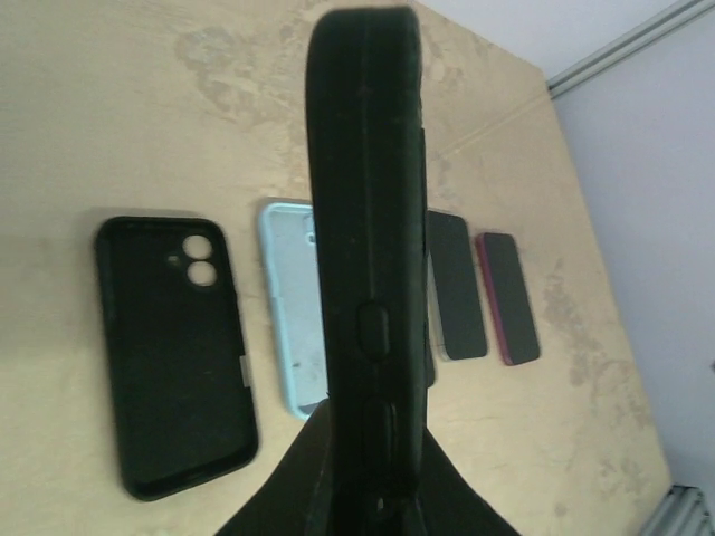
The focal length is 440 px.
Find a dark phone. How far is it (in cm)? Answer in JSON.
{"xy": [497, 250], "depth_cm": 49.1}
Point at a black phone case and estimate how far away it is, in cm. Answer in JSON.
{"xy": [184, 418], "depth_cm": 24.1}
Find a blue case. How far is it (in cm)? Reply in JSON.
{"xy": [286, 229], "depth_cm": 32.1}
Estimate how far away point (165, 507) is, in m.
0.227
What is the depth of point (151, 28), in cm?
29.8
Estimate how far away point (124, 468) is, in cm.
21.4
